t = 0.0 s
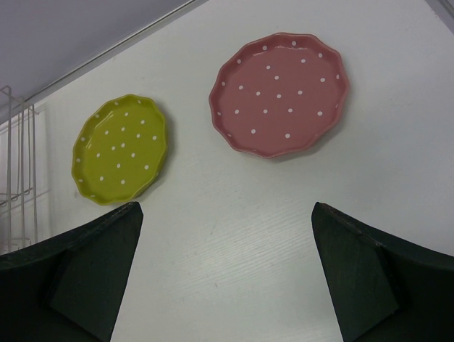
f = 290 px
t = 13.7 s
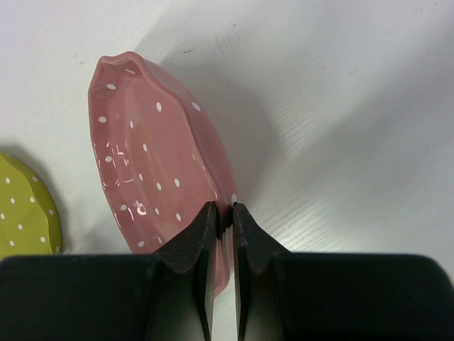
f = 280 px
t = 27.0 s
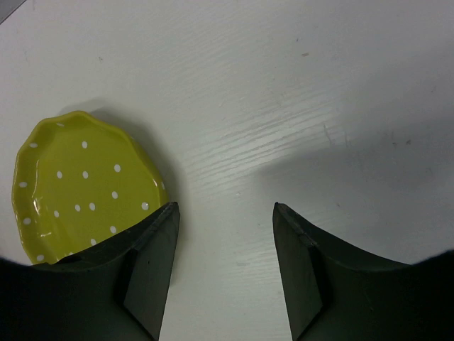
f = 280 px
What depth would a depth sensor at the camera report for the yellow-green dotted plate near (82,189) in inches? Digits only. 10.6
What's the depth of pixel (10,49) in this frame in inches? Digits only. 11.5
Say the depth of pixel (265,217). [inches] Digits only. 8.3
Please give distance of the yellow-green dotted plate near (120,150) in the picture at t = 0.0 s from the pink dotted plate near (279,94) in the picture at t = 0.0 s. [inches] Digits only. 11.0
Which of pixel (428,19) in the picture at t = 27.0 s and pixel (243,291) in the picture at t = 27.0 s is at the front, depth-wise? pixel (428,19) in the picture at t = 27.0 s
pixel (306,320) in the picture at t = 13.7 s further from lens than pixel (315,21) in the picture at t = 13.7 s Nope.
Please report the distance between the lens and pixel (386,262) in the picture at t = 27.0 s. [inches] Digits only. 2.7
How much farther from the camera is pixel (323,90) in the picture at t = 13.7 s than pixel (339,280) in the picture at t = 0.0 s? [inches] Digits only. 4.0
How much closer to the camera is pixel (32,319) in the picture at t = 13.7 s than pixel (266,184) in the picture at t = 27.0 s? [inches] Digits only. 7.0
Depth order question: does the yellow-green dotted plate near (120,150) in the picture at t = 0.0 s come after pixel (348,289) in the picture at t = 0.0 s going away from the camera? Yep.
